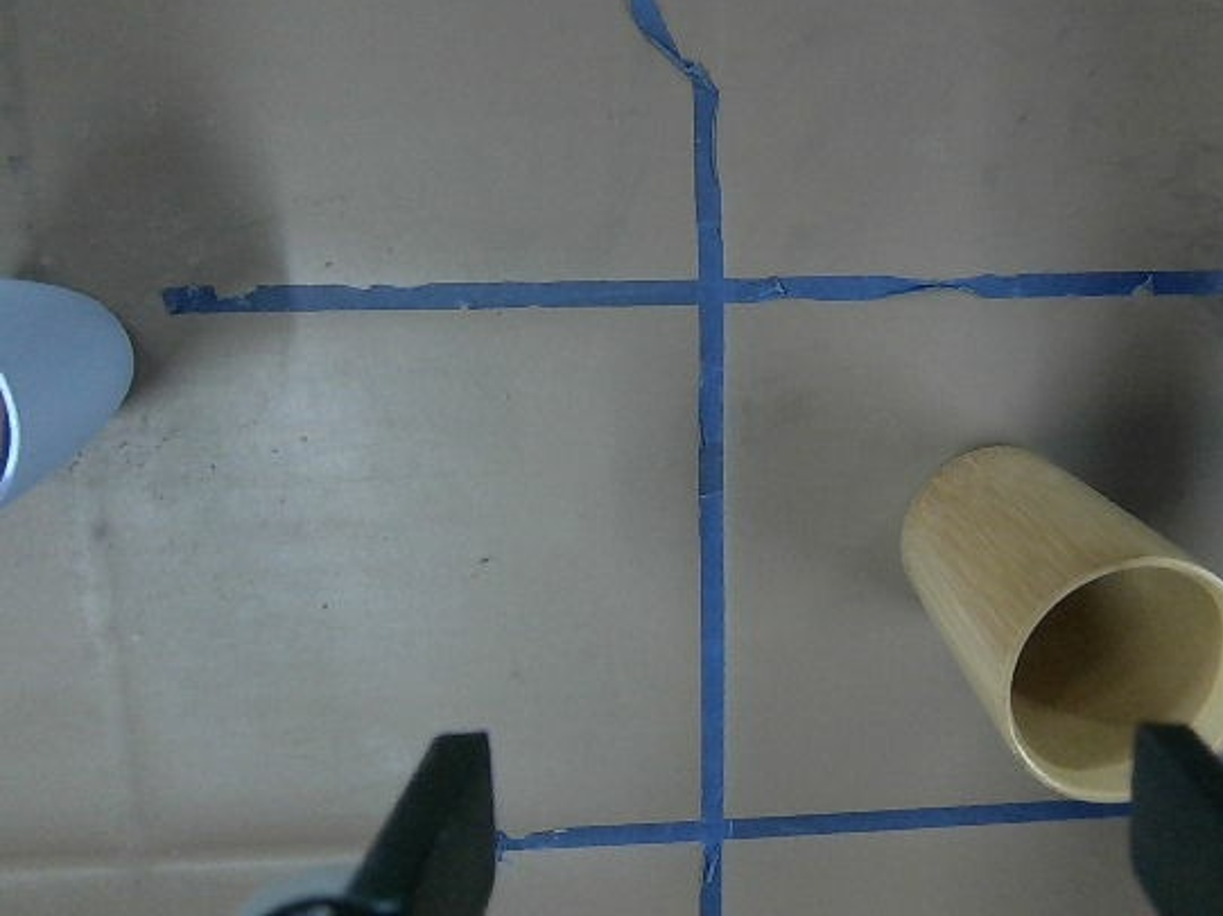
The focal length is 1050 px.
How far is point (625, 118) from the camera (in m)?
0.401
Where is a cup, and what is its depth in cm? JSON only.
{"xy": [1081, 623], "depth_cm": 42.1}
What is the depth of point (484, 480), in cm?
42.4
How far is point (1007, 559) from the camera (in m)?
0.356
